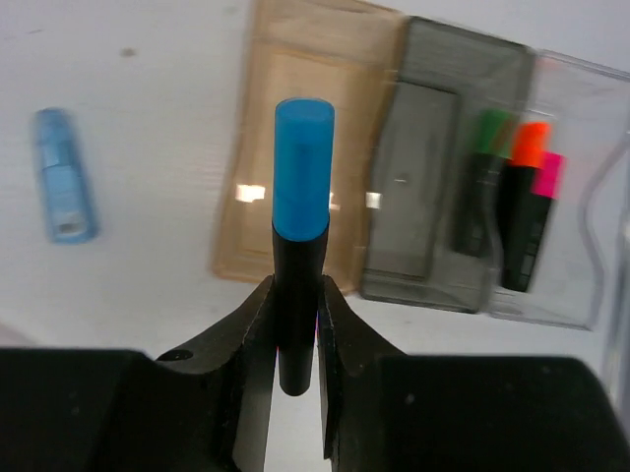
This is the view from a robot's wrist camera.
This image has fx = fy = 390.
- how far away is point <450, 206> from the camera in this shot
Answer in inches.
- Somewhere near 11.4 inches.
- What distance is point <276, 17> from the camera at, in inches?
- Looks like 10.3 inches.
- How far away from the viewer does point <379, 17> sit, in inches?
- Close to 8.3 inches.
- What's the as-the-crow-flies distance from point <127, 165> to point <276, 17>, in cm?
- Close to 14.3 centimetres.
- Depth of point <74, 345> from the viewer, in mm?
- About 259 millimetres.
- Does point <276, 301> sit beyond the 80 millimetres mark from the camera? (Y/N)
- Y.
